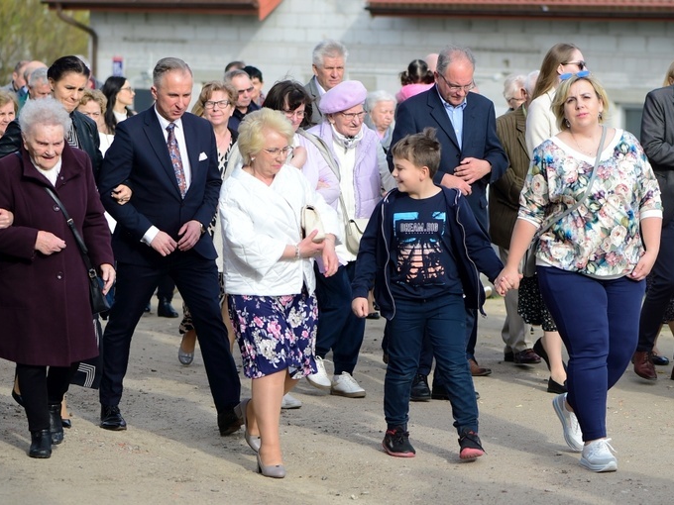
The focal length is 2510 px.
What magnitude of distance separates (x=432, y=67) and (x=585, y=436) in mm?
11209

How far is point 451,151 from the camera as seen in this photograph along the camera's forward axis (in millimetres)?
15539

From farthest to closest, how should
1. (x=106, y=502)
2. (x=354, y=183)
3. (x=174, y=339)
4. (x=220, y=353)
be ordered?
1. (x=174, y=339)
2. (x=354, y=183)
3. (x=220, y=353)
4. (x=106, y=502)

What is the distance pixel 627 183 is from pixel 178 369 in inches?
230

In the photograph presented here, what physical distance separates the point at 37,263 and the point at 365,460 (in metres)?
1.95

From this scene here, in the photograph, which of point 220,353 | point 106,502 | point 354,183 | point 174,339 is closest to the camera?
point 106,502

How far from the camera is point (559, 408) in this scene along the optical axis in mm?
13161

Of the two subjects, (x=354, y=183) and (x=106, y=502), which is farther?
(x=354, y=183)

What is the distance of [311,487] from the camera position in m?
11.8

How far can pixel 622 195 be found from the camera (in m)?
12.2

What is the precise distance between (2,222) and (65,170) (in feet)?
1.71

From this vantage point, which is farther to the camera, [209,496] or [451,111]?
[451,111]

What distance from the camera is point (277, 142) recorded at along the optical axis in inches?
476

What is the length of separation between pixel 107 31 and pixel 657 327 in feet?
92.3

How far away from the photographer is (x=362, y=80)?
41891 millimetres

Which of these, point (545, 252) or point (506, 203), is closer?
point (545, 252)

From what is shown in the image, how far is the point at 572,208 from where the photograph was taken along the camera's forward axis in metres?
12.2

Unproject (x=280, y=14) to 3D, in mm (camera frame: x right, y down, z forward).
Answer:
(-974, -4075, 42994)

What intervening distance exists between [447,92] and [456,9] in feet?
82.6

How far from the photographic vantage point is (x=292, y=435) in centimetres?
1374

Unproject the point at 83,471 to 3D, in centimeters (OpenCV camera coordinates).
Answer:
(-120, 104, 1189)

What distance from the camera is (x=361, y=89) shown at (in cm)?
1566

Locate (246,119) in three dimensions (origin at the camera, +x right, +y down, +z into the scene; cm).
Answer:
(-44, -65, 1231)
